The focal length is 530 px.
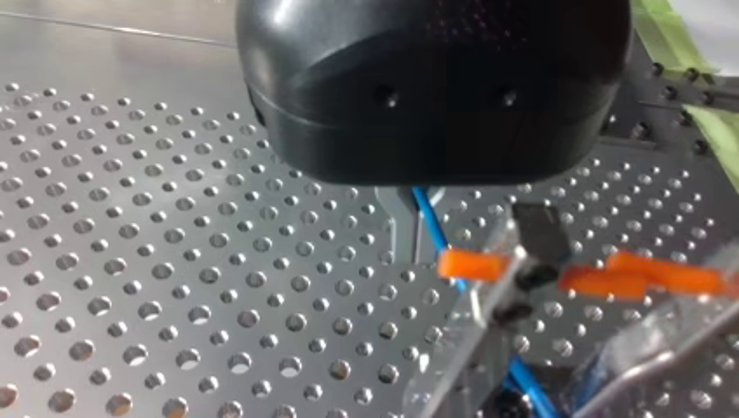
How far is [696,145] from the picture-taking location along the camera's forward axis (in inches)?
13.82

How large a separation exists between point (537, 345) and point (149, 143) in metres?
0.220

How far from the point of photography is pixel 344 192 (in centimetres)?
28.1

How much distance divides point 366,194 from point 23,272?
15.9cm

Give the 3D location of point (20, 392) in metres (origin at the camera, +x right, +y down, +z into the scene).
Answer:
(-0.129, 0.061, 0.193)

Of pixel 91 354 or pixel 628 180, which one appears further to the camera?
pixel 628 180

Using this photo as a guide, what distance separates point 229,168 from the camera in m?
0.279

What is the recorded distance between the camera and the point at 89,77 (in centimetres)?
30.8

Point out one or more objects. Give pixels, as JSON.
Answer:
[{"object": "clear plastic fork clip", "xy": [488, 295]}]

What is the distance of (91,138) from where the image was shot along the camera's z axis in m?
0.277

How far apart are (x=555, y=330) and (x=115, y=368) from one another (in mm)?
187

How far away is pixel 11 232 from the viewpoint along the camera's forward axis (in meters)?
0.235

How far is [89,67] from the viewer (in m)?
0.314

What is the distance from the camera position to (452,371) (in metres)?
0.070

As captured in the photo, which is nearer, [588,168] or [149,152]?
[149,152]

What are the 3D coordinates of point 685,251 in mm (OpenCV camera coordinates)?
(170, 14, 291)

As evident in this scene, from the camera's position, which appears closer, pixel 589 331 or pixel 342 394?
pixel 342 394

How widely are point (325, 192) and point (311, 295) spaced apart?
0.064 meters
